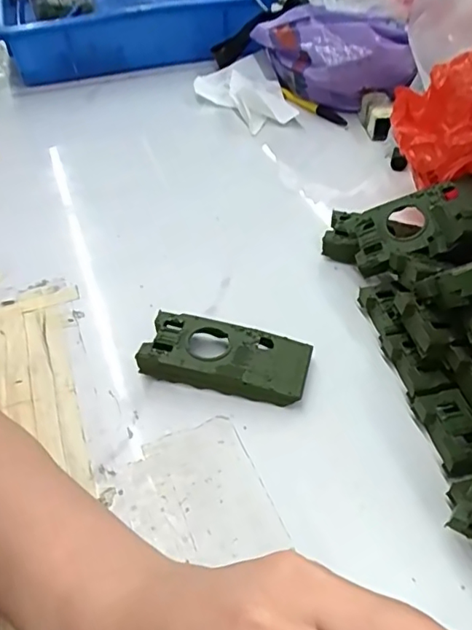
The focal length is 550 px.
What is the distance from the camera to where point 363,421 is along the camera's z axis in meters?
0.326

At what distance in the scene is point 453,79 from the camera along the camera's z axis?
0.385 meters

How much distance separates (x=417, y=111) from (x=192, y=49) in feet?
1.364

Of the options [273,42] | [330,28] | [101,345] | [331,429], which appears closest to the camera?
[331,429]

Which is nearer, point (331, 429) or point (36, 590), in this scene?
point (36, 590)

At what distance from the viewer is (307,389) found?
339mm

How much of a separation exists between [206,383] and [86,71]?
50.9 centimetres

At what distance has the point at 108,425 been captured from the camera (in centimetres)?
32.8

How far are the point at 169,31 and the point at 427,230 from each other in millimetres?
483

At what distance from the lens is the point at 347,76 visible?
0.577m

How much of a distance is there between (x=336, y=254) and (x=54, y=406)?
0.237 meters

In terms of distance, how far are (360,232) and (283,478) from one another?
7.62 inches

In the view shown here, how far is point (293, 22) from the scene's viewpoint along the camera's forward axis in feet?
1.983

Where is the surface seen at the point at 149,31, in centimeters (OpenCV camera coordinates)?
(-10.6, -34.8, 67.5)

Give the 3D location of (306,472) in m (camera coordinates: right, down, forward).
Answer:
(0.039, 0.088, 0.303)

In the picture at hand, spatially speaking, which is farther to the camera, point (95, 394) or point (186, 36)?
point (186, 36)

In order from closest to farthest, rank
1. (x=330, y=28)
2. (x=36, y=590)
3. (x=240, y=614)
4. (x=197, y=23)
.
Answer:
1. (x=240, y=614)
2. (x=36, y=590)
3. (x=330, y=28)
4. (x=197, y=23)

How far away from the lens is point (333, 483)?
0.978 ft

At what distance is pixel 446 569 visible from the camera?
263mm

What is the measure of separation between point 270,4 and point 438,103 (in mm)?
405

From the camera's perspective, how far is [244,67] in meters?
0.699

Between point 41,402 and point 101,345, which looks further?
point 101,345

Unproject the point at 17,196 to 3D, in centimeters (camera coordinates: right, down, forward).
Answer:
(-21.1, -11.4, 52.8)
